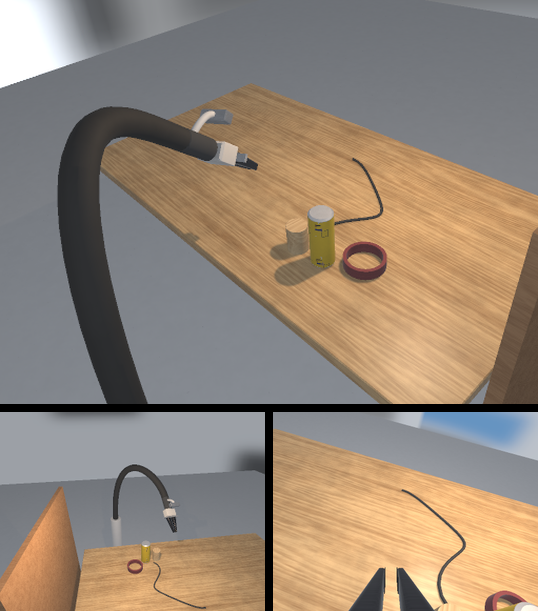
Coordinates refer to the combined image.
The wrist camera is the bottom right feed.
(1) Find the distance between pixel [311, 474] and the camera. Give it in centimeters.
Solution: 46.9 cm.
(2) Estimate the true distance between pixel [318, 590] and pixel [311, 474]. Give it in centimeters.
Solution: 37.5 cm.
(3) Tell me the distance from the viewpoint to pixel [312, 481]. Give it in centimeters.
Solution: 44.9 cm.
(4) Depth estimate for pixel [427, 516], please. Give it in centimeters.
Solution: 46.2 cm.
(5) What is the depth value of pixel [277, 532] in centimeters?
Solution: 30.8 cm.
